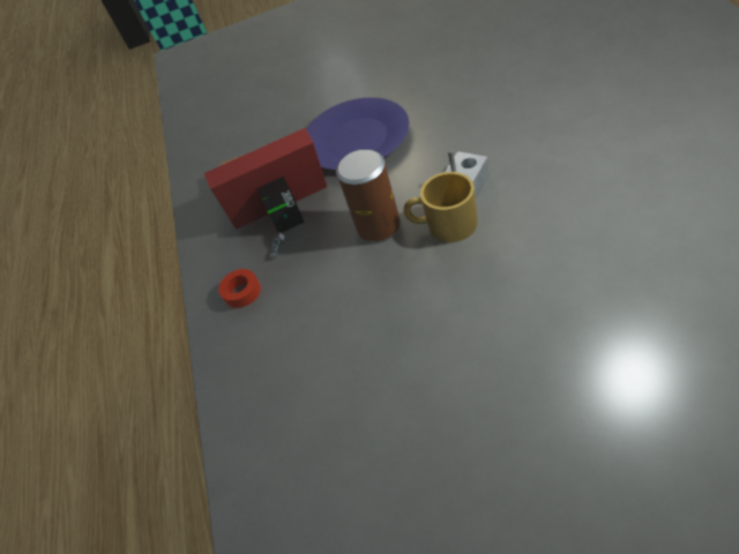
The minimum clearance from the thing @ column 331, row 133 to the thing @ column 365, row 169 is 9 cm.
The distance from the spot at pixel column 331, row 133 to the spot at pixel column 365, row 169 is 29 cm.
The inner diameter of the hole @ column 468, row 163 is 2 cm.
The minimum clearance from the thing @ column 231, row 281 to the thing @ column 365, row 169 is 16 cm.
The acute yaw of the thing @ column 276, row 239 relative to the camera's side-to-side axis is 81 degrees.
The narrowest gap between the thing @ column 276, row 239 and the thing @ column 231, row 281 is 4 cm.
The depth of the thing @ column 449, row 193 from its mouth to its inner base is 6 cm.
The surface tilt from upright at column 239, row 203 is 15 degrees.
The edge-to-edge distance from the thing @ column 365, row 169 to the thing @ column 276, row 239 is 11 cm.
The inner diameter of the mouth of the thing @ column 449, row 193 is 6 cm.
